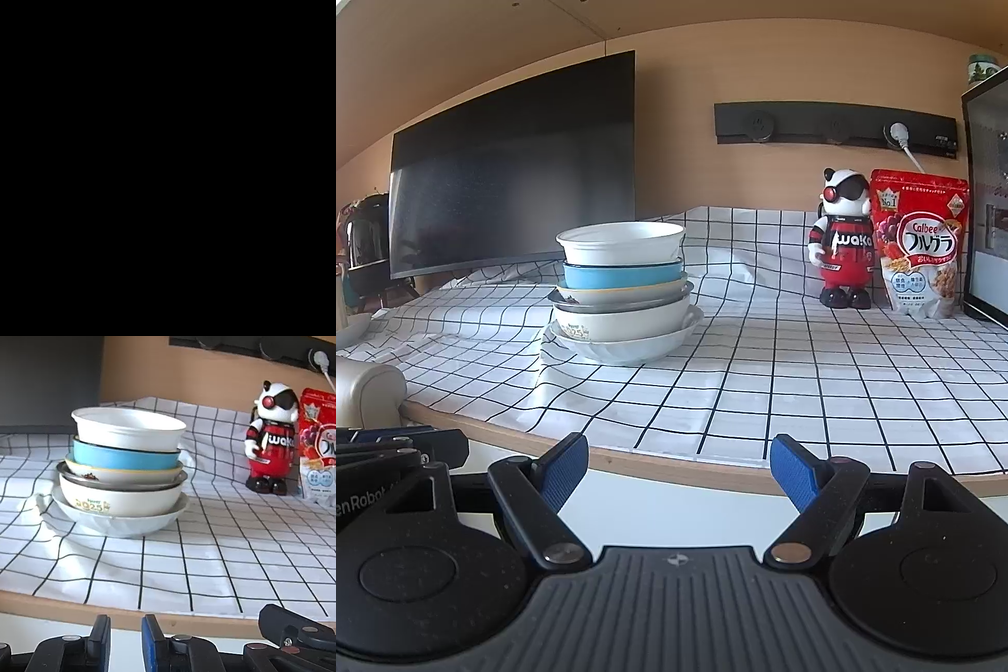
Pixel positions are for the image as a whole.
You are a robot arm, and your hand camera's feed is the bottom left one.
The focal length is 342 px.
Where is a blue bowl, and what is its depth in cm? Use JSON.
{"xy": [124, 455], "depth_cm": 38.8}
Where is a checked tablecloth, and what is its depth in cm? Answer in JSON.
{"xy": [213, 558], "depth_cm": 40.4}
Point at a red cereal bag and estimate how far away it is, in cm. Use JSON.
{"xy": [329, 453], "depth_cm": 63.2}
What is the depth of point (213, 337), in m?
0.662
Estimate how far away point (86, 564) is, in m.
0.353
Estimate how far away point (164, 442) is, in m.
0.395
